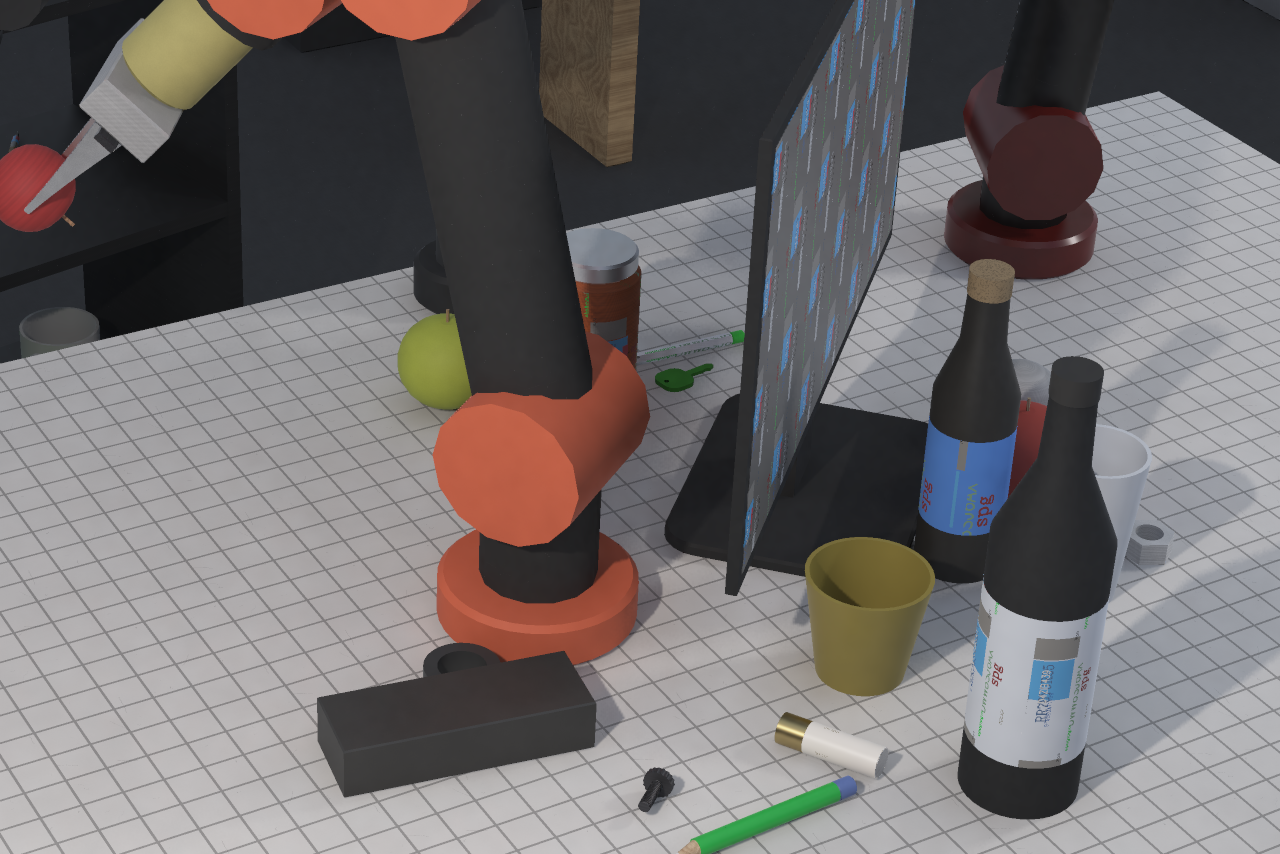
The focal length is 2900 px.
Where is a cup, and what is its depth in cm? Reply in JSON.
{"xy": [865, 612], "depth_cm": 184.5}
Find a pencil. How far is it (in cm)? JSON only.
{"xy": [690, 347], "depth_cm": 225.8}
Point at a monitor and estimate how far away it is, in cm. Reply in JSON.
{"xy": [811, 320], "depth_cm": 194.2}
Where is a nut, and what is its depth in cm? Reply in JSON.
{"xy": [1150, 543], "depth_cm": 203.4}
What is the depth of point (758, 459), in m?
1.829
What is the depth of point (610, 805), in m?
1.787
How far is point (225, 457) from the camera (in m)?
2.104
